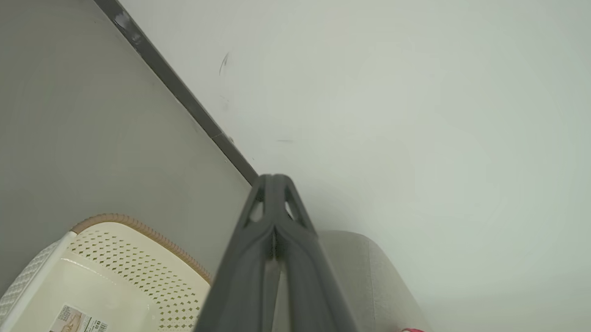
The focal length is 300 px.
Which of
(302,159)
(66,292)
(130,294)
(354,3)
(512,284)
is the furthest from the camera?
(512,284)

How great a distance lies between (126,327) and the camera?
496mm

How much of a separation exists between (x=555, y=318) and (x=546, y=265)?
17.39 inches

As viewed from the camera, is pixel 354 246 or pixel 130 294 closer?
pixel 130 294

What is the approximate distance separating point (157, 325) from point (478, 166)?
870 mm

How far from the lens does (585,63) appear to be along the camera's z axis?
0.63 m

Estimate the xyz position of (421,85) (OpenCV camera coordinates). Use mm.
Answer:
(298, -192, 714)

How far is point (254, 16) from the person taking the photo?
65.3 centimetres

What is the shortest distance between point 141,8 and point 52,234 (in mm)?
532

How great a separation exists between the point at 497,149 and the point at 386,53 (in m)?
0.40

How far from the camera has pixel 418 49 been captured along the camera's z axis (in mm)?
664

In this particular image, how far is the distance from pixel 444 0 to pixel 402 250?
2.734ft

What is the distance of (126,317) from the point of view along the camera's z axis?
50.0 centimetres

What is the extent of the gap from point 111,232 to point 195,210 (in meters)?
0.33

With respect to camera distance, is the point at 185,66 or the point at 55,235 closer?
the point at 55,235

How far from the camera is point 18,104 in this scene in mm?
448

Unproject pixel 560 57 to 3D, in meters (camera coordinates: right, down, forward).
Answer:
(0.564, -0.233, 0.633)

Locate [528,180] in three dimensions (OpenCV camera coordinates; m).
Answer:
(0.647, 0.041, 0.839)

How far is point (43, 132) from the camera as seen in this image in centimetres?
47.1

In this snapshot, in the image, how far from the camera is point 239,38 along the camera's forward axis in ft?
2.26

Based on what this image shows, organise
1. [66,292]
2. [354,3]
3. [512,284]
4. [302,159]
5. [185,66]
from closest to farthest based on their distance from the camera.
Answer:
1. [66,292]
2. [354,3]
3. [185,66]
4. [302,159]
5. [512,284]

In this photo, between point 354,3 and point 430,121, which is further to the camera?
point 430,121

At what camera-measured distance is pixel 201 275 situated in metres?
0.50
